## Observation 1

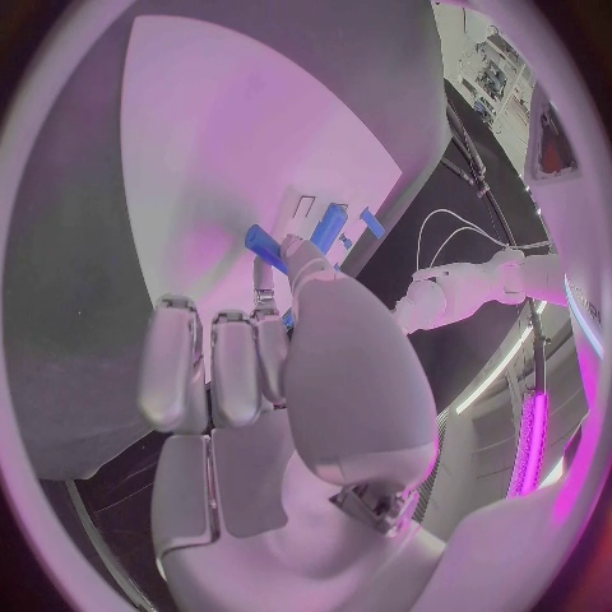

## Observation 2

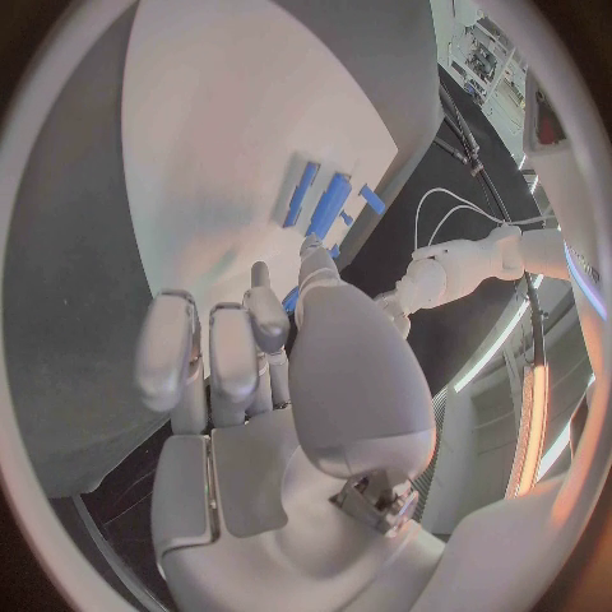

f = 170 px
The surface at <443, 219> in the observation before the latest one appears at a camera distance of 49.7 centimetres.
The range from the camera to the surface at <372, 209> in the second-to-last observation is 28.2 centimetres.
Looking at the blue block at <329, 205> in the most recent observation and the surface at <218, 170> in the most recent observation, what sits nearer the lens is the surface at <218, 170> in the most recent observation.
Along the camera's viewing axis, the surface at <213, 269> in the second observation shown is 13.0 centimetres out.
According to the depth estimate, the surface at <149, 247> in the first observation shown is 7.3 centimetres from the camera.
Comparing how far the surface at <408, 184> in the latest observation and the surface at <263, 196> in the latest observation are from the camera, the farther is the surface at <408, 184> in the latest observation.
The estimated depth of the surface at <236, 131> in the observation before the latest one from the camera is 6.7 centimetres.
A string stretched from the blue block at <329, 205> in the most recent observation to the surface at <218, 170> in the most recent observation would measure 10.6 centimetres.
